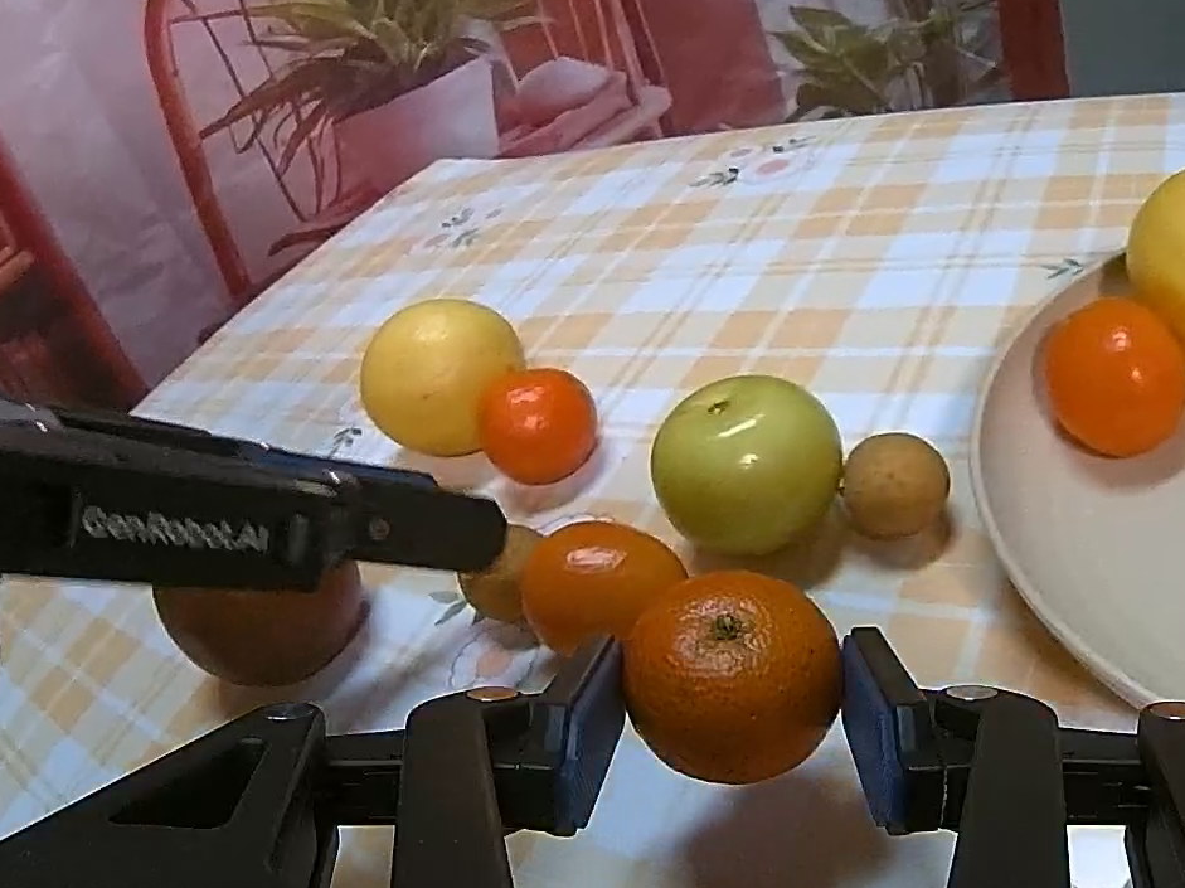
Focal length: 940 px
How wide must the gripper open to fit around the green apple at (x=751, y=456)? In m, please.
roughly 0.05 meters

Say the depth of the small orange at (x=1115, y=365). In m, please.
roughly 0.21 meters

